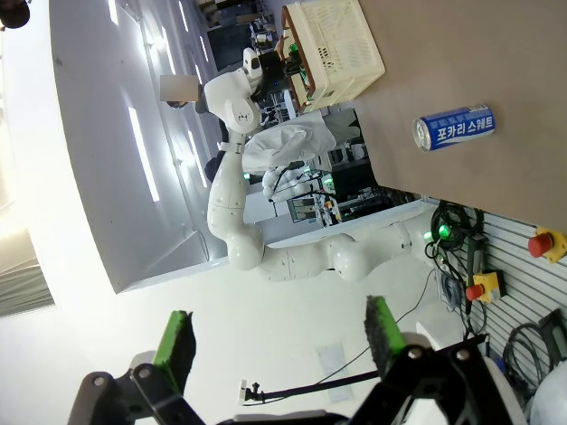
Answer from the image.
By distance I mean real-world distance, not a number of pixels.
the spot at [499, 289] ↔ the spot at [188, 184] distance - 4.53 metres
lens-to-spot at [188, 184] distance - 4.72 metres
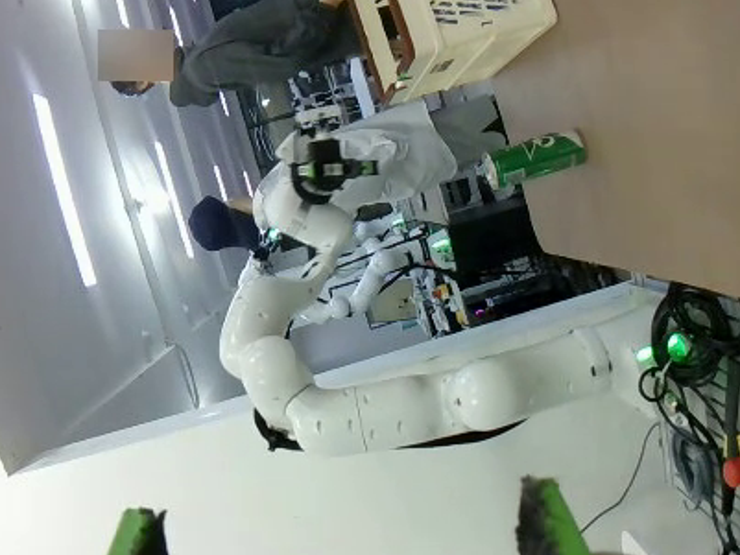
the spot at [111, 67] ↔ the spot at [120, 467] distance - 1.42 metres
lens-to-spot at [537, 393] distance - 1.00 metres
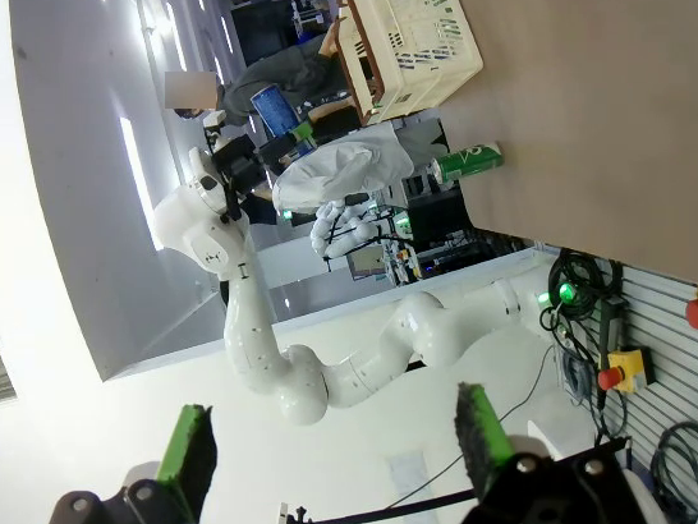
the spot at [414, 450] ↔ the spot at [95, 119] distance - 2.93 metres
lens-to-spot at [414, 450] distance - 1.98 metres
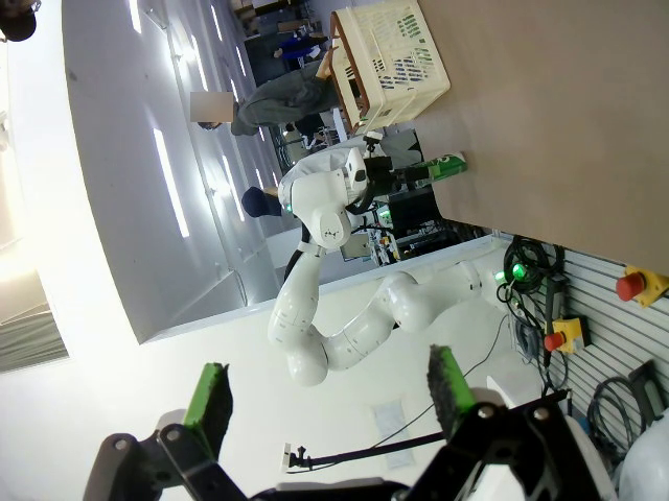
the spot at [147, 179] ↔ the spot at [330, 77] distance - 1.97 metres
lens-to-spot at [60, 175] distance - 1.96 metres
